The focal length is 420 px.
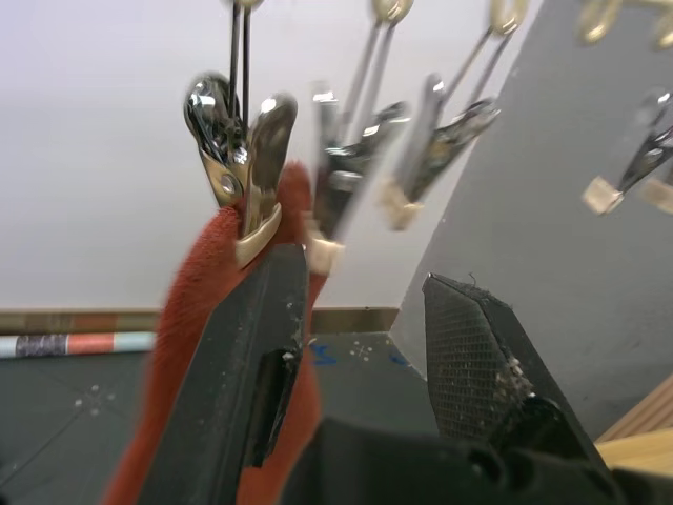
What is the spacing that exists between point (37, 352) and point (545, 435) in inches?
43.19

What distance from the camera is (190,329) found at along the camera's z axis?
100mm

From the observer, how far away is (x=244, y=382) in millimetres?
61

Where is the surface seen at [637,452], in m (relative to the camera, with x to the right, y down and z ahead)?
(0.196, 0.130, 0.262)

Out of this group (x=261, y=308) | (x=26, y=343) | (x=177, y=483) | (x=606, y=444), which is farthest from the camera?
(x=26, y=343)

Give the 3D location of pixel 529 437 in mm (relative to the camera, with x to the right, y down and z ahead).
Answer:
(30, 29, 63)

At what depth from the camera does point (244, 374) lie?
0.202 ft

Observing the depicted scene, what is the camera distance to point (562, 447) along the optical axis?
62mm

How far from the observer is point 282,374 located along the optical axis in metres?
0.068

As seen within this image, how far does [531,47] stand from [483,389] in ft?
3.236

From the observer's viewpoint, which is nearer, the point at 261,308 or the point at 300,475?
the point at 300,475

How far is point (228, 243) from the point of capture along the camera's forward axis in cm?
10.7

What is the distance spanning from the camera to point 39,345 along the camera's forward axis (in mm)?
897

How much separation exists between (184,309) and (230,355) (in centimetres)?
4.2

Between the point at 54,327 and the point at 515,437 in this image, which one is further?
the point at 54,327

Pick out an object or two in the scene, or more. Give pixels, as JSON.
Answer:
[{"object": "clip", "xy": [245, 173]}]

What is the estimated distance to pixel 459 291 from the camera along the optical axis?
9.0cm
